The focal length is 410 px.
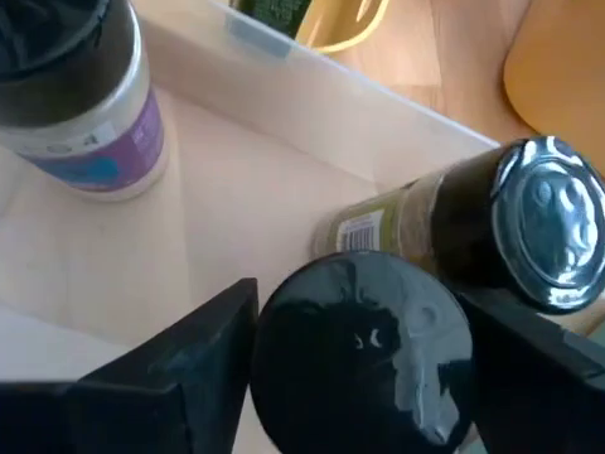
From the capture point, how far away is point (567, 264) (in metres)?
0.092

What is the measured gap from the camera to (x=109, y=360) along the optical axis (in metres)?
0.170

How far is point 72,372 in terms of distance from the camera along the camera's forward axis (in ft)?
0.544

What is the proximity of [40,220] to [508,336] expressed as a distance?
0.574 ft

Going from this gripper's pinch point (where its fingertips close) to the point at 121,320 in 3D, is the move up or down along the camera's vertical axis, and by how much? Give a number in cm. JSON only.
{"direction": "down", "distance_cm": 2.0}

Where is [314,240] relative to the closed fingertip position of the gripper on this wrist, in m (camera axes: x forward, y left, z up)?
(0.087, 0.006, 0.013)

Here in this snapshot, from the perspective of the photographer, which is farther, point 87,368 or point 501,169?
point 87,368

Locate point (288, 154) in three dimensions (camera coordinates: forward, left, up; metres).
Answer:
(0.198, 0.007, 0.035)

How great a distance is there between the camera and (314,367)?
81 millimetres

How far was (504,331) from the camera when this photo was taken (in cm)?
7.5

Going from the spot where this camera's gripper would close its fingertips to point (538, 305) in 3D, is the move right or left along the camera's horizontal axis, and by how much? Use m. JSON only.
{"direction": "right", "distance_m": 0.040}

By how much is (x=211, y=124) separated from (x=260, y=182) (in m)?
0.035

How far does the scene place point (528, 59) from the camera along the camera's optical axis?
20.5 centimetres

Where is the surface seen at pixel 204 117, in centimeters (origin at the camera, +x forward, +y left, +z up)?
(19.0, 4.5, 5.0)

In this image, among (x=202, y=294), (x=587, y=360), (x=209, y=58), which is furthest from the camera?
(x=202, y=294)

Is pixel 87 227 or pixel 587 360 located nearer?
pixel 587 360

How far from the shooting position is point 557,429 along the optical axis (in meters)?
0.062

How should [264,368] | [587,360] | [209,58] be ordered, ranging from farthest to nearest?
1. [209,58]
2. [264,368]
3. [587,360]

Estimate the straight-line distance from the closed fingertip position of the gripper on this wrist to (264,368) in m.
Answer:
0.034

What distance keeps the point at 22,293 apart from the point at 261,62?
13.1 cm

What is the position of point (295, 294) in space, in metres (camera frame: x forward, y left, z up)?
(0.087, 0.001, -0.014)

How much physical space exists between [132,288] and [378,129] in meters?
0.124

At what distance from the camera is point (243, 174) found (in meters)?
0.192

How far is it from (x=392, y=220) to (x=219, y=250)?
0.088 metres

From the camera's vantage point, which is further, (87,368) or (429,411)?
(87,368)

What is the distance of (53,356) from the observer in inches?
6.49

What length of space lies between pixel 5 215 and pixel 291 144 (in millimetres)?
124
